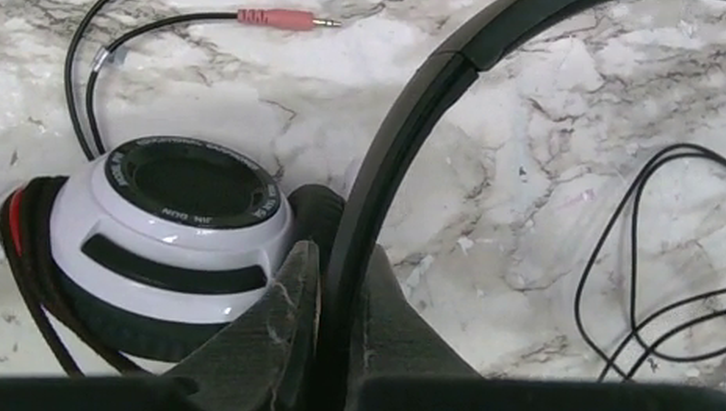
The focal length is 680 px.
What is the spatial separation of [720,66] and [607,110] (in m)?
0.07

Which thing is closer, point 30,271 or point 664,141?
point 30,271

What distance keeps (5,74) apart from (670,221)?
1.106ft

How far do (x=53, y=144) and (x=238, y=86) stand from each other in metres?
0.09

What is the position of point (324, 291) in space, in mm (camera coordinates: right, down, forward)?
(-6, 13, 108)

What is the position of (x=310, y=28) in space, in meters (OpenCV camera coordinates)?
(-0.024, -0.082, 0.311)

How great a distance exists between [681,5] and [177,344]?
0.958ft

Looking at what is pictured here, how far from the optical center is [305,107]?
32.2 centimetres

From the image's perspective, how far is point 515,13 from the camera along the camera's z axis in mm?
95

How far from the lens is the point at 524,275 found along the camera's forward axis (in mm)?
355

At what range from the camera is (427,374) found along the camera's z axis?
0.08 m

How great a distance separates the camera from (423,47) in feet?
1.06

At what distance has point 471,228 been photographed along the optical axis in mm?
346

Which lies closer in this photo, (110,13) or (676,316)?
(110,13)

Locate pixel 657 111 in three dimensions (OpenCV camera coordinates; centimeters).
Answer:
(15.4, -4.9, 34.9)

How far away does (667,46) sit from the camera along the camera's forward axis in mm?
343

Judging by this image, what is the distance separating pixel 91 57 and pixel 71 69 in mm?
11

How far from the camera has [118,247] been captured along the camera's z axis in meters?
0.23

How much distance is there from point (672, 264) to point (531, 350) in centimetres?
9.1

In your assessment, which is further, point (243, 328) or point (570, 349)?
point (570, 349)

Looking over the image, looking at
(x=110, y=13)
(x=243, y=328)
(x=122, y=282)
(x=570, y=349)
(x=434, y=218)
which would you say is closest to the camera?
(x=243, y=328)

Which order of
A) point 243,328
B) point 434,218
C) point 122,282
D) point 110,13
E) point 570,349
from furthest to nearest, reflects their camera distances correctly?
point 570,349
point 434,218
point 110,13
point 122,282
point 243,328

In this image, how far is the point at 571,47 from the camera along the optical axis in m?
0.34
